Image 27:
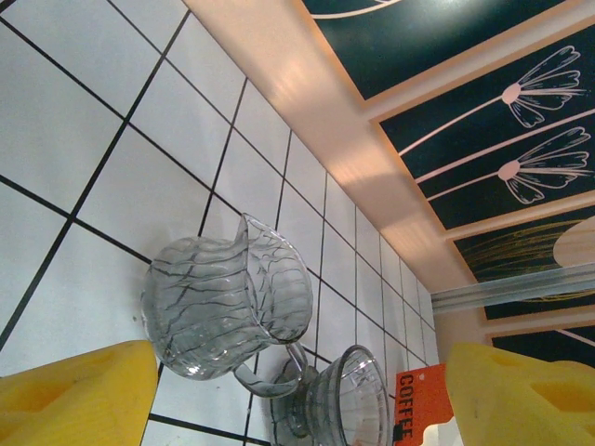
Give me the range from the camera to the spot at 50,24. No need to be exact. ~268 mm.
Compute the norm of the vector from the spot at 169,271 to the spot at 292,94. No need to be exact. ~332 mm.
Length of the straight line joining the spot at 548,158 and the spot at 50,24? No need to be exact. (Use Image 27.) ~636 mm.
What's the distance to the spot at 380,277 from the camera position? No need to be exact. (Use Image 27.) ~666 mm.
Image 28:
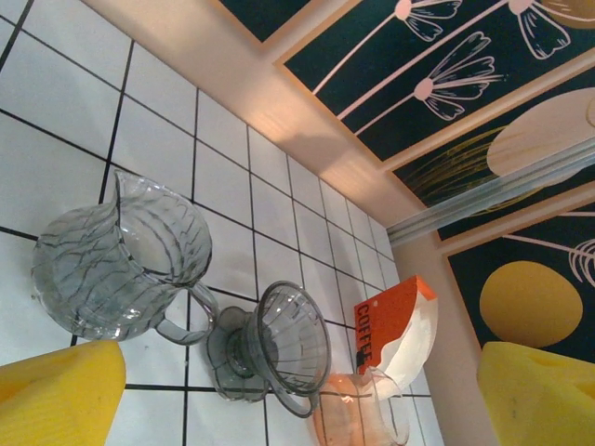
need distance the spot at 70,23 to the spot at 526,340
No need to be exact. ~898 mm.
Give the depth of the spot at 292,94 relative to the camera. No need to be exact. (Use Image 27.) ~498 mm.
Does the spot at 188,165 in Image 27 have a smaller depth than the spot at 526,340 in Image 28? Yes.
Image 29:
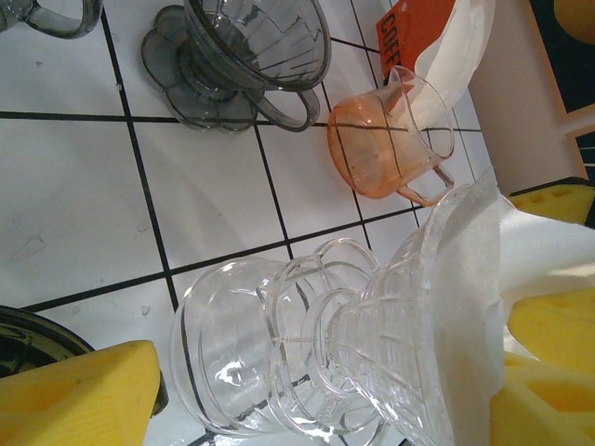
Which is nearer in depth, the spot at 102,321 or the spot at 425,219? The spot at 102,321.
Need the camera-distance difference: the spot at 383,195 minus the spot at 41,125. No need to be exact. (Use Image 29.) ~178 mm.
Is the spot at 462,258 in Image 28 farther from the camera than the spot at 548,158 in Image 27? Yes.
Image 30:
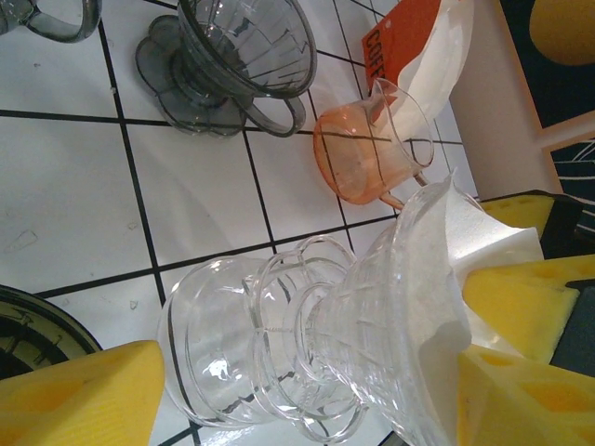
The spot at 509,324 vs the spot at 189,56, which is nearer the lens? The spot at 509,324.
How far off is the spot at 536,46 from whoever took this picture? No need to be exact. ~618 mm.
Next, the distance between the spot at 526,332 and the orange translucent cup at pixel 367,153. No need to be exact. ~288 mm.
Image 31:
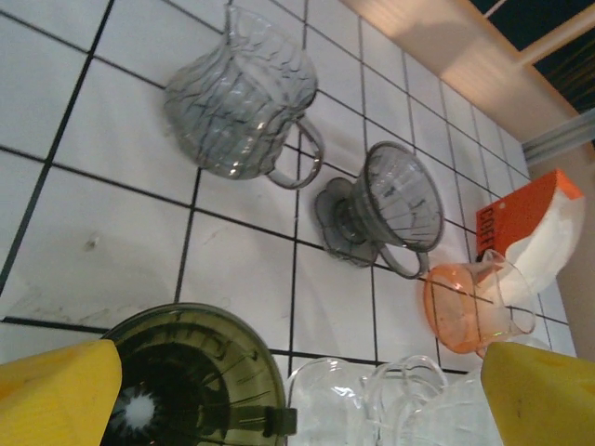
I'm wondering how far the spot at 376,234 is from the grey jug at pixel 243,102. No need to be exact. ~155 mm.
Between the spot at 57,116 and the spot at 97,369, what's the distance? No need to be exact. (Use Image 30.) ~194 mm.
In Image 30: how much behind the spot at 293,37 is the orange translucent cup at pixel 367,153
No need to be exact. ~136 mm.
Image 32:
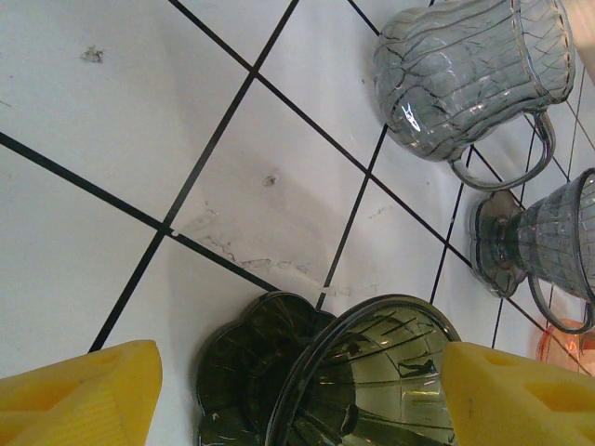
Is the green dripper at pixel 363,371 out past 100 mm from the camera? Yes.
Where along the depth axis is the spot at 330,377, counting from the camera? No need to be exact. ~188 mm.
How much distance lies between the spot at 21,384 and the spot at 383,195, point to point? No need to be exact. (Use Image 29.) ~342 mm.
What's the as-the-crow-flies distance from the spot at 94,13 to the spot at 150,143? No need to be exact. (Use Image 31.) ~118 mm.
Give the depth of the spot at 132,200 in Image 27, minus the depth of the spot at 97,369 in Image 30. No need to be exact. 210 mm.
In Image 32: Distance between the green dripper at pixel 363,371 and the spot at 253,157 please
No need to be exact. ~123 mm.
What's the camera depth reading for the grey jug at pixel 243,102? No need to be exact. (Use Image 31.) ~249 mm.
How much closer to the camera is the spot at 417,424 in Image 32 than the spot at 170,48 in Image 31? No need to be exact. 163 mm.
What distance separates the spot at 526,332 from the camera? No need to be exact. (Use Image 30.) ~137 mm.
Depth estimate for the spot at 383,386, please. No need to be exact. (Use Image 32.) ~175 mm.
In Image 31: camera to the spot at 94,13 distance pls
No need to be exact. ~294 mm.
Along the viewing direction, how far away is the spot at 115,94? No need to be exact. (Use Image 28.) ~394 mm.
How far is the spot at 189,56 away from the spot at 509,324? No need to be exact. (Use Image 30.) ~227 mm.
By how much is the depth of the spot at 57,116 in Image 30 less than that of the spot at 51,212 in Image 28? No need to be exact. 77 mm.
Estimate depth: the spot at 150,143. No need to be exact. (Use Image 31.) ~286 mm.
